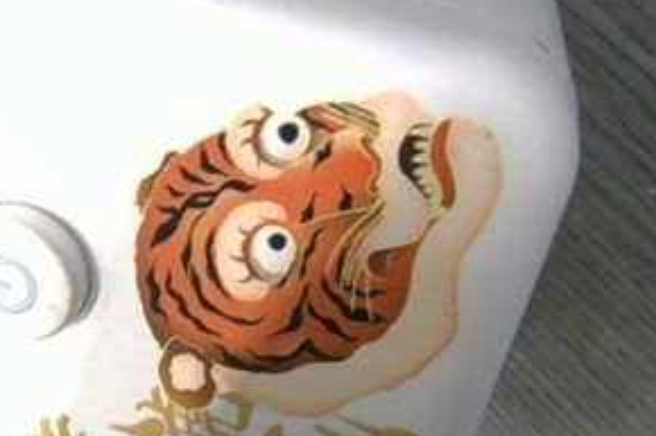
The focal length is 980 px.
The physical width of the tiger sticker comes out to 0.028 m.
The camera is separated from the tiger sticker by 0.081 m.
